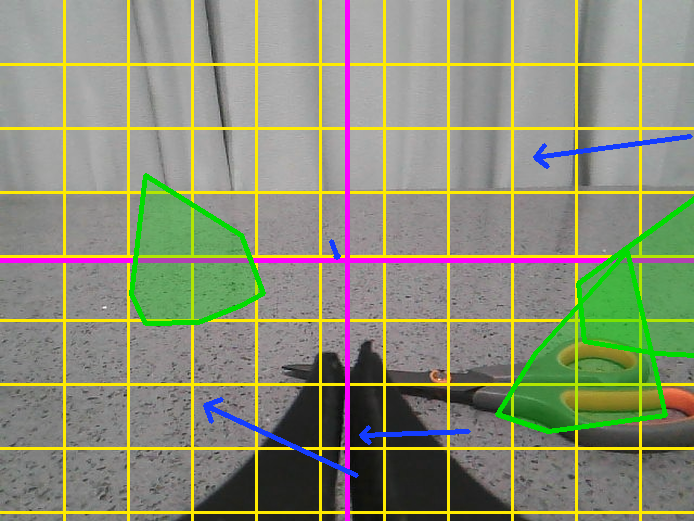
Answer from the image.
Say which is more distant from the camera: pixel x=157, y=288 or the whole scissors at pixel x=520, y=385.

Pixel x=157, y=288

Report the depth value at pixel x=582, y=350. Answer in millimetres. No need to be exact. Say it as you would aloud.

Two hundred ninety-two millimetres

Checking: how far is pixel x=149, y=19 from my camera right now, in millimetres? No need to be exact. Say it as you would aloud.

Five hundred twenty-seven millimetres

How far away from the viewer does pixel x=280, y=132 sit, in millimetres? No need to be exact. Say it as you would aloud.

Five hundred seventy-two millimetres

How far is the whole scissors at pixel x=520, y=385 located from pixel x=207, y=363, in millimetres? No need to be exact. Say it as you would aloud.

One hundred sixty-two millimetres

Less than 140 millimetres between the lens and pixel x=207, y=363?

No

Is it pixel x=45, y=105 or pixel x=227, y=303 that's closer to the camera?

Pixel x=227, y=303

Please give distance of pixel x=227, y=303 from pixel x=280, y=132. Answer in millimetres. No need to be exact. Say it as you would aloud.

Two hundred sixty-nine millimetres

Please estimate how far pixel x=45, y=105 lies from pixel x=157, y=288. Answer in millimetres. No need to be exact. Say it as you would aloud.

Three hundred one millimetres

